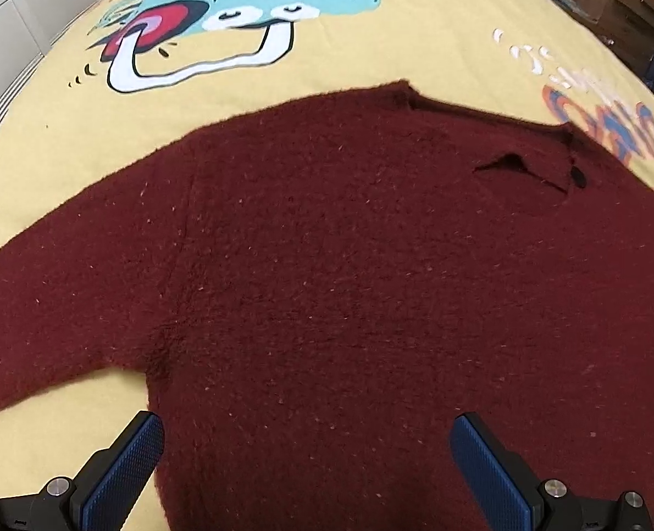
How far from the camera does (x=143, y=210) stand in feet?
0.718

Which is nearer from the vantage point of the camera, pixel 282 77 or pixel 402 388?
pixel 402 388

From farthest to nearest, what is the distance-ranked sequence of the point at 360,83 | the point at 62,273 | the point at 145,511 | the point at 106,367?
the point at 360,83, the point at 62,273, the point at 106,367, the point at 145,511

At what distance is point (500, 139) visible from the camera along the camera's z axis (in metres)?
0.248

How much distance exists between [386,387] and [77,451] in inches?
8.30

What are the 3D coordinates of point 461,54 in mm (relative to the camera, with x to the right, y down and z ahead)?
(163, -260, 328)

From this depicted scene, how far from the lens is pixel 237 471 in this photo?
15.5cm

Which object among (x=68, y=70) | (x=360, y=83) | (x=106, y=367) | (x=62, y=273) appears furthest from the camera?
(x=68, y=70)

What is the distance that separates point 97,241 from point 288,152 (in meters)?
0.157

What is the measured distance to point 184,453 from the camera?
156mm

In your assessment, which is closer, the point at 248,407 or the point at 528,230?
the point at 248,407

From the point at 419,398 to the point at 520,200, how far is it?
16.7cm

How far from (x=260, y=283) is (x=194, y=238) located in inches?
2.17

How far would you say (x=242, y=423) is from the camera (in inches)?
6.51

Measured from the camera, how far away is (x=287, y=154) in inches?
9.14

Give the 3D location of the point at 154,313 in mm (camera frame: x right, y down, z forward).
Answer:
(-104, 26, 185)

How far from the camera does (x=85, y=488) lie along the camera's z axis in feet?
0.173

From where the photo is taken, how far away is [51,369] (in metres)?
0.174

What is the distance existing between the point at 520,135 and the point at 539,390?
214 mm

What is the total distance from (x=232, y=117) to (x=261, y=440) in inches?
9.20

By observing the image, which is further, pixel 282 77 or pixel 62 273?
pixel 282 77

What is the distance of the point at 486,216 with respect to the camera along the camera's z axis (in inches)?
8.56

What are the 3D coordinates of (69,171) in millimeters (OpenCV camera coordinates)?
(-257, -108, 263)
